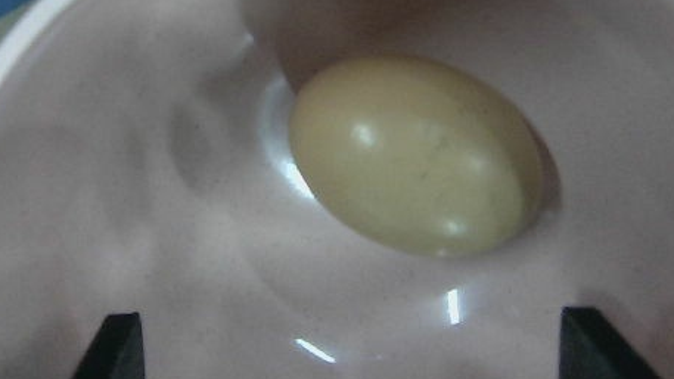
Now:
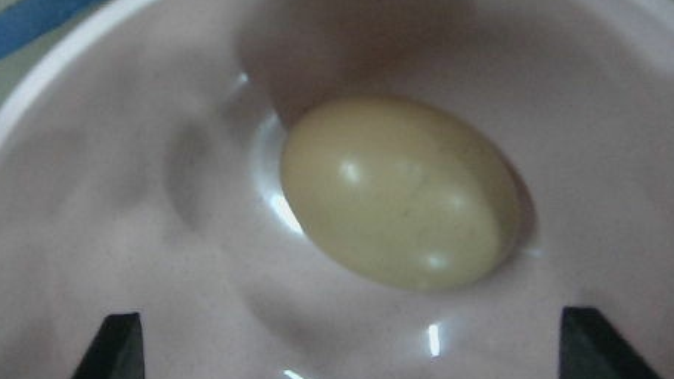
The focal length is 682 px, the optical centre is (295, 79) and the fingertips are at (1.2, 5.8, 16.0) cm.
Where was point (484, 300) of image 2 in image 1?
[505, 266]
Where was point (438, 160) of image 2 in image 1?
[457, 121]
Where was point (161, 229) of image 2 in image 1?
[165, 196]
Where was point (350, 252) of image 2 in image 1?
[363, 217]
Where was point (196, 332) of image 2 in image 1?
[204, 300]
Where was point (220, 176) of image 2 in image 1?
[227, 141]
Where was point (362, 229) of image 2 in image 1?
[377, 193]
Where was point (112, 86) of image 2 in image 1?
[113, 46]
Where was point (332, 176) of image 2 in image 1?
[344, 139]
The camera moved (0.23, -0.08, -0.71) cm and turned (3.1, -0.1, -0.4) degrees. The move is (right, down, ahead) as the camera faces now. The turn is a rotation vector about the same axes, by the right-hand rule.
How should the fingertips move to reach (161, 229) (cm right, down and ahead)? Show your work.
Match in image 1: (165, 196)
Lens distortion: small
With the camera's turn undone = (165, 196) rotated by (-3.1, 0.1, 0.4) degrees = (164, 233)
Disparity in y = 233 − 229 = 4 px, too small to triangulate
Depth by eye ≈ 17.5 cm
Right of the camera = (x − centre x) × depth / focal length = (161 − 295) × 17.5 / 682 = -3.4 cm
Down from the camera = (y − centre y) × depth / focal length = (229 − 79) × 17.5 / 682 = 3.8 cm
From the fingertips = (right, down, depth) − fingertips = (-3.4, 3.8, 17.5) − (1.2, 5.8, 16.0) = (-4.6, -2.0, 1.5) cm
Between the fingers? no
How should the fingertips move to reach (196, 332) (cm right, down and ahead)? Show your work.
Match in image 1: (204, 300)
Lens distortion: small
With the camera's turn undone = (204, 300) rotated by (-3.1, 0.1, 0.4) degrees = (202, 341)
Disparity in y = 341 − 332 = 9 px, too small to triangulate
Depth by eye ≈ 18.0 cm
Right of the camera = (x − centre x) × depth / focal length = (196 − 295) × 18.0 / 682 = -2.6 cm
Down from the camera = (y − centre y) × depth / focal length = (332 − 79) × 18.0 / 682 = 6.7 cm
From the fingertips = (right, down, depth) − fingertips = (-2.6, 6.7, 18.0) − (1.2, 5.8, 16.0) = (-3.8, 0.9, 2.0) cm
Between the fingers? no
